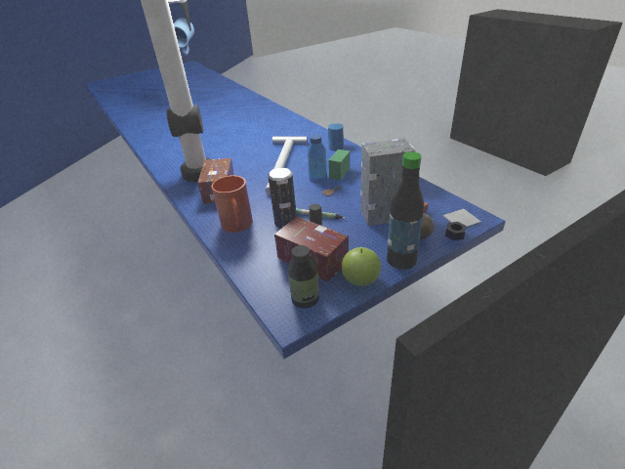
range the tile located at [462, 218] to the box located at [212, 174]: 0.6 metres
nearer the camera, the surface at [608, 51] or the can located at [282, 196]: the can located at [282, 196]
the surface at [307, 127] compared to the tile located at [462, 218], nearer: the tile located at [462, 218]
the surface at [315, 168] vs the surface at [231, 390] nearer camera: the surface at [315, 168]
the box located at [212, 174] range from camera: 1.0 metres
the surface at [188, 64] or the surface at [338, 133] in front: the surface at [338, 133]
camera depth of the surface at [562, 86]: 2.2 metres
